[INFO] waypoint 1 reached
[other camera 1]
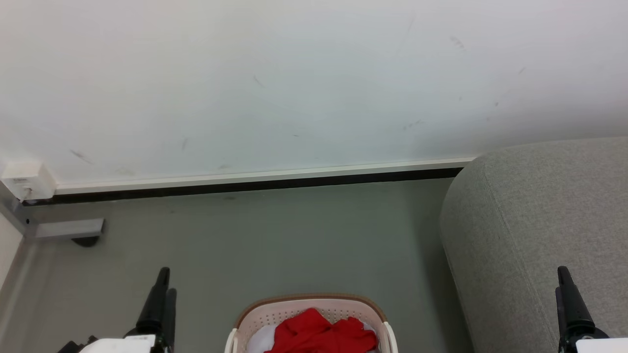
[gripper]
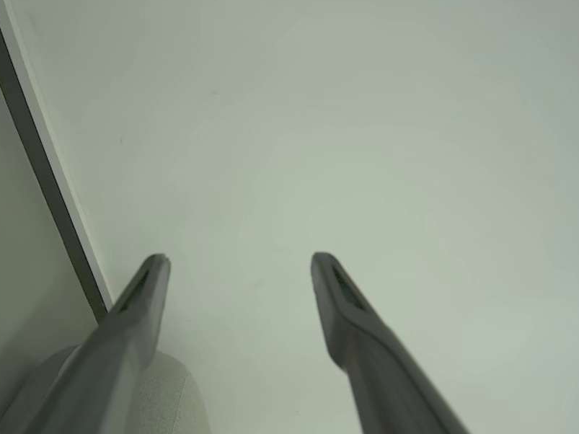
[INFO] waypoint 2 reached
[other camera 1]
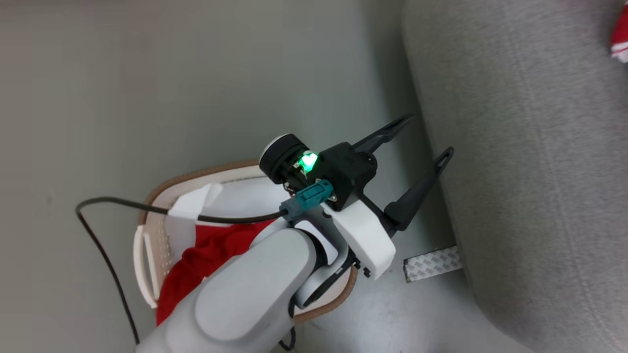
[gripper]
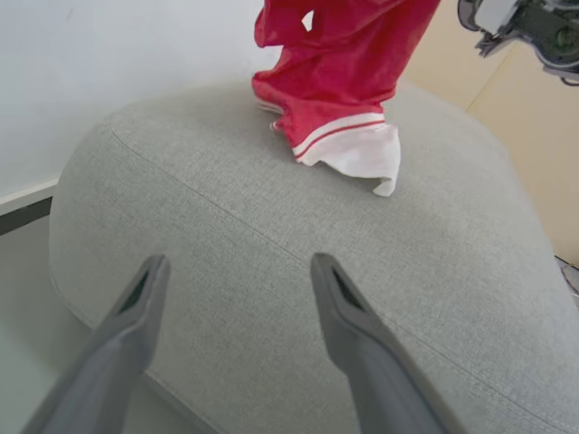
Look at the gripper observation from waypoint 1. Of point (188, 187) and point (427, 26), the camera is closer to point (427, 26).
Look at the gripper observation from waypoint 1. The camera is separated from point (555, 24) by 0.57 m.
